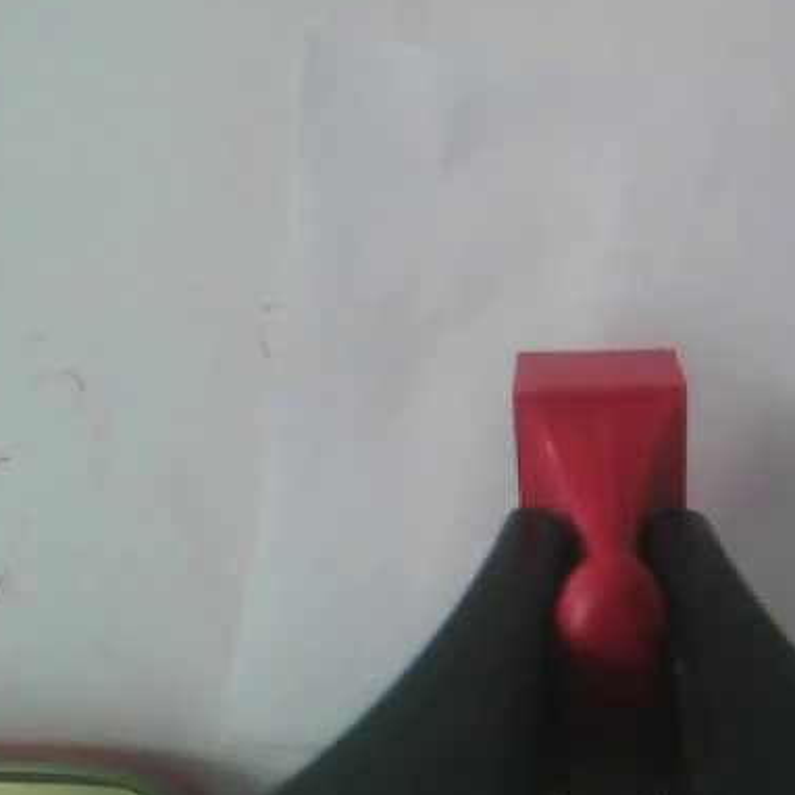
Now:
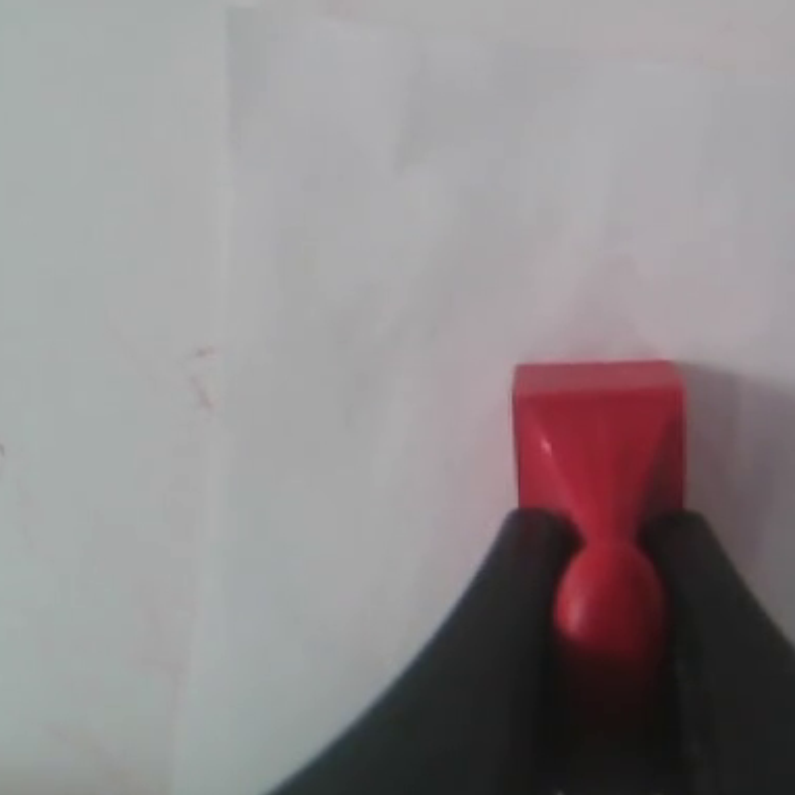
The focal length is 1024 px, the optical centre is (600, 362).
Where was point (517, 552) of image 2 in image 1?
on the gripper
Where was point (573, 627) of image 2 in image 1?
moved
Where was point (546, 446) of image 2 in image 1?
moved
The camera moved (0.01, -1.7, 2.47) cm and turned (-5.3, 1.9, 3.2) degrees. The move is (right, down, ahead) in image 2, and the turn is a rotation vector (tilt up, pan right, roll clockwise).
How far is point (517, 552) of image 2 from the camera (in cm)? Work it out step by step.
In image 1: it moves with the camera, so can't triangulate
Depth by eye ~ 10.7 cm
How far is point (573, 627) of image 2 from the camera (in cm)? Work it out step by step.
In image 1: it moved, so can't triangulate
Depth by eye ~ 9.7 cm
